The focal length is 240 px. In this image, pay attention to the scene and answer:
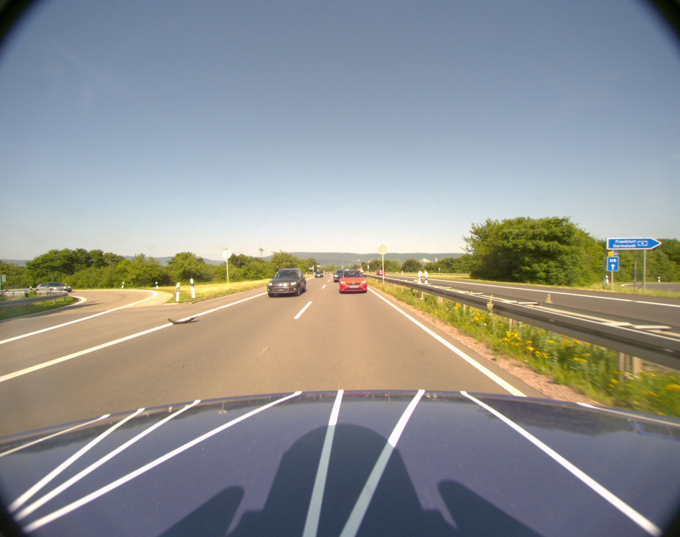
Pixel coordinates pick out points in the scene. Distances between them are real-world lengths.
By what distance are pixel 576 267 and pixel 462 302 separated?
87.7ft

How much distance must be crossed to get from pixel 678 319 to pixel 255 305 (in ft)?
50.9

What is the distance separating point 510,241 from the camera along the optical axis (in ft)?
81.2

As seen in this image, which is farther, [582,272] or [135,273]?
[135,273]

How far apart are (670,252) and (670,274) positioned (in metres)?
8.11

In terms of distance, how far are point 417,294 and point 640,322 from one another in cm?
698

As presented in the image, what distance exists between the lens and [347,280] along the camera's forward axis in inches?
646

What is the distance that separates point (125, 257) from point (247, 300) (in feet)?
237

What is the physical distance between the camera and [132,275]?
47118 mm

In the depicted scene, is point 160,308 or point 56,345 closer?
point 56,345

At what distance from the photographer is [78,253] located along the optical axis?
188 ft

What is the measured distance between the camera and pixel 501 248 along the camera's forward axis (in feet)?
93.5

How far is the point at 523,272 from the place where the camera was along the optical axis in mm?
23585

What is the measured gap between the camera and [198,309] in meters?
11.4

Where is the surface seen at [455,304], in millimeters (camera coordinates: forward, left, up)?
(6792, -3242, -945)

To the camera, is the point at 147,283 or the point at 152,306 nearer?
the point at 152,306

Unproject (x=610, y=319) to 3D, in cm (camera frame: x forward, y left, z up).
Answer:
(785, -883, -157)

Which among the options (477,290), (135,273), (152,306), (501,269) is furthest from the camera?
(135,273)

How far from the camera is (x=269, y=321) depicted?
7958 millimetres

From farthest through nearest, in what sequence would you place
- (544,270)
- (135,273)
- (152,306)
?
1. (135,273)
2. (544,270)
3. (152,306)

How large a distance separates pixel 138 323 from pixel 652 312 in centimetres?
1852

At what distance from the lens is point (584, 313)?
881 centimetres

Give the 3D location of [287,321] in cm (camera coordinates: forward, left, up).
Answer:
(786, 175, -165)
